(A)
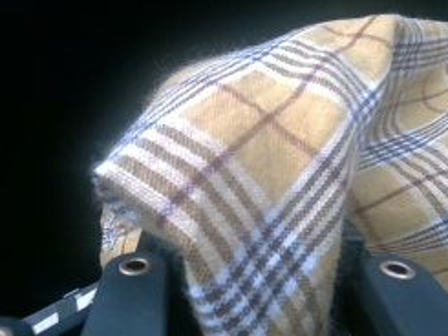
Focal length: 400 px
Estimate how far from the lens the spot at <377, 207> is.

About 95 millimeters from the camera.

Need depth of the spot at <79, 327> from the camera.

Depth: 66 millimeters.

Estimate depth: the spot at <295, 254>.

The depth is 70 millimeters.

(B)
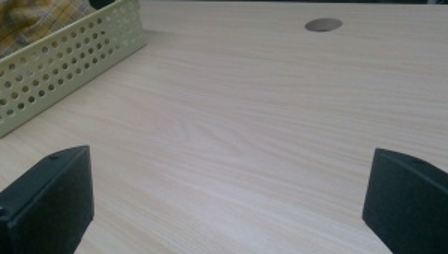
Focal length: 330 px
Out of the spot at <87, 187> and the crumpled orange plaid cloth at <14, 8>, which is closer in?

The spot at <87, 187> is in front.

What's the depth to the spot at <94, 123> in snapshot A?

Roughly 963 millimeters.

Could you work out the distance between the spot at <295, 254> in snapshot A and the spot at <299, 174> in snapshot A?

The distance is about 14 millimeters.

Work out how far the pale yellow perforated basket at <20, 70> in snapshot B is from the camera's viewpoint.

Its depth is about 376 millimeters.

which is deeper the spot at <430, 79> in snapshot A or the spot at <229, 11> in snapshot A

I'd go with the spot at <229, 11> in snapshot A.

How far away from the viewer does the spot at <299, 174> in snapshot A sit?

I'd say 72 millimeters.

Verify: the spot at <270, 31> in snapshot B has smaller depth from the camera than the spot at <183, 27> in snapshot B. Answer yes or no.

Yes.

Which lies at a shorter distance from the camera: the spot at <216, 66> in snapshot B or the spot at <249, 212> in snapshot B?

Closer: the spot at <249, 212> in snapshot B

